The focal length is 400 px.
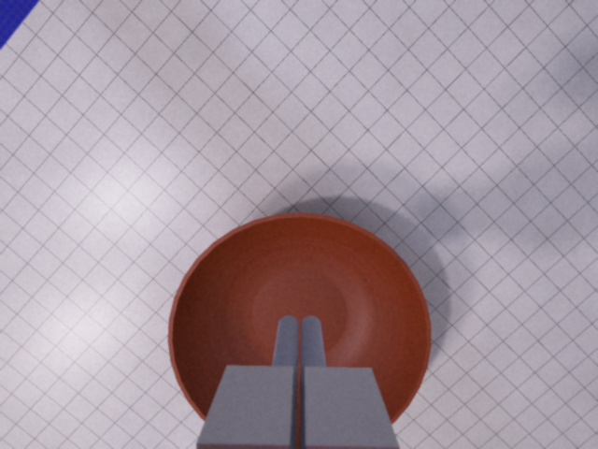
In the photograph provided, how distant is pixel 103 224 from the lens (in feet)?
0.998

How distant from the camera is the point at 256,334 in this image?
31.4 cm

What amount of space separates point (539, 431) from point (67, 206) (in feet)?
1.377

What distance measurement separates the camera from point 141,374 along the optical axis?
325mm

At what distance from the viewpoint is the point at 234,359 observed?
307 millimetres

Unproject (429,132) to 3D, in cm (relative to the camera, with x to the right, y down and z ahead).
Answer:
(9.5, -6.7, 29.1)

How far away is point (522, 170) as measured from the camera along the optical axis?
296 mm

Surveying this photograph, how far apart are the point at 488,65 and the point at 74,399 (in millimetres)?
413

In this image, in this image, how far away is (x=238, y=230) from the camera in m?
0.253

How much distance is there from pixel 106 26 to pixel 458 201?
0.927 ft

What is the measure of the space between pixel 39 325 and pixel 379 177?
11.47 inches

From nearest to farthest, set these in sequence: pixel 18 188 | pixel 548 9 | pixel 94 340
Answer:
1. pixel 548 9
2. pixel 18 188
3. pixel 94 340

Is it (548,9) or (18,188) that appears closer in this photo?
(548,9)

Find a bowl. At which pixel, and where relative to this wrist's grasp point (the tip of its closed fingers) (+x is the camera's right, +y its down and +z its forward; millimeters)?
[300, 284], offset (1, 3, 160)

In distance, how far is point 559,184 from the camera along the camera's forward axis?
0.297 metres

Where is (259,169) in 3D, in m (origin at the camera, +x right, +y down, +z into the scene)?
(-0.030, -0.041, 0.296)

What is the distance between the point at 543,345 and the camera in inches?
12.56

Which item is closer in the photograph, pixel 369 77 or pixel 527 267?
pixel 369 77
